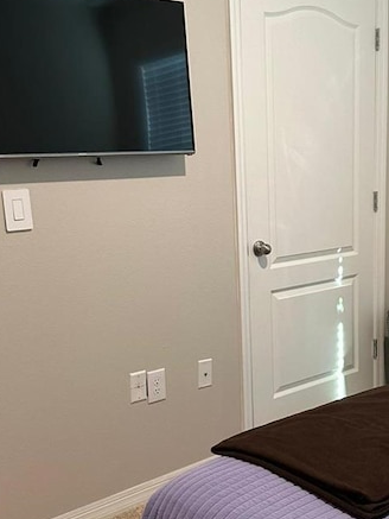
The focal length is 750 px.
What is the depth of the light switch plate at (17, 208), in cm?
240.2
